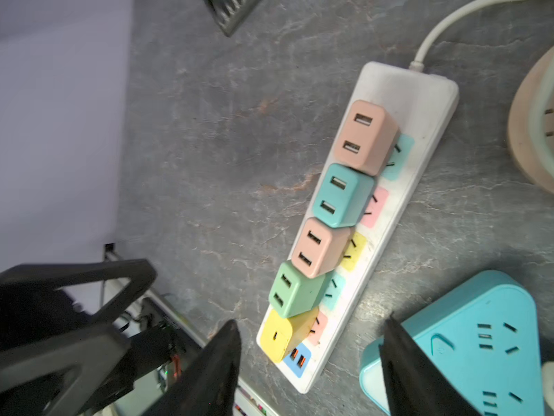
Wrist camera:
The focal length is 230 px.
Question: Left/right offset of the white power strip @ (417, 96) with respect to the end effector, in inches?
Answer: Right 3.2in.

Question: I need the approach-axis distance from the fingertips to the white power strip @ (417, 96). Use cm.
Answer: 13.1cm.

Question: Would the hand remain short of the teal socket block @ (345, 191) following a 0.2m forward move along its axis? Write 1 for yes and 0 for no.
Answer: 0

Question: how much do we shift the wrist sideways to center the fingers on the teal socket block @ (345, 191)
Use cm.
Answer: Right 2.5cm.

